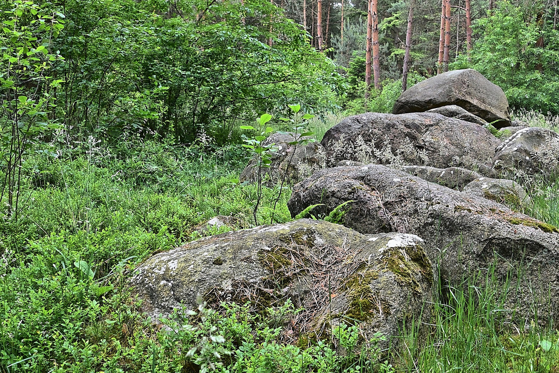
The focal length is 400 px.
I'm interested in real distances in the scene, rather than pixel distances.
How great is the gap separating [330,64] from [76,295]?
26.8ft

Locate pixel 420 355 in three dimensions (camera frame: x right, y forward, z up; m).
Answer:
(0.79, 2.14, -0.95)

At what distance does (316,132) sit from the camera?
11343 mm

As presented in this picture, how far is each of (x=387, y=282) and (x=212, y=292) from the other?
1058mm

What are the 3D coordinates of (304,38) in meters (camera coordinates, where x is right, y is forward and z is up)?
(0.60, 9.23, 3.27)

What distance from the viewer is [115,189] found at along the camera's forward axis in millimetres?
4696

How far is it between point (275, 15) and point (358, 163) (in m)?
4.47

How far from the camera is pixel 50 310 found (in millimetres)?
2376

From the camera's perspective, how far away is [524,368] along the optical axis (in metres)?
1.99

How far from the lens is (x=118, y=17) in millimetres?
7285

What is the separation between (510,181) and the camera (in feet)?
14.6

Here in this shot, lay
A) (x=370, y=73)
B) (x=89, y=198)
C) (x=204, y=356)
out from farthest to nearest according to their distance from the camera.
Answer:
(x=370, y=73) > (x=89, y=198) > (x=204, y=356)

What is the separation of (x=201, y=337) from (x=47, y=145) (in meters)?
3.33

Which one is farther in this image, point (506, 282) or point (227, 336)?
point (506, 282)

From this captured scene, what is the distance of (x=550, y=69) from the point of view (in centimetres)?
1567

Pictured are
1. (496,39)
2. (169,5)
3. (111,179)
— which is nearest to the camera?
(111,179)

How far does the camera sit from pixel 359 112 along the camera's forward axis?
2108 cm

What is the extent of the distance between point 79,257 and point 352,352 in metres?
2.00

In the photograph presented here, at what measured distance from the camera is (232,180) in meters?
3.77

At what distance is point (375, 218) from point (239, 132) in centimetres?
565

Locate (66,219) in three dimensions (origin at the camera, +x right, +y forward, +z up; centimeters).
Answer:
(-188, 382, -30)

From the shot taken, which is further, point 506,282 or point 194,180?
point 194,180

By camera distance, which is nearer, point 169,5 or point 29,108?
point 29,108
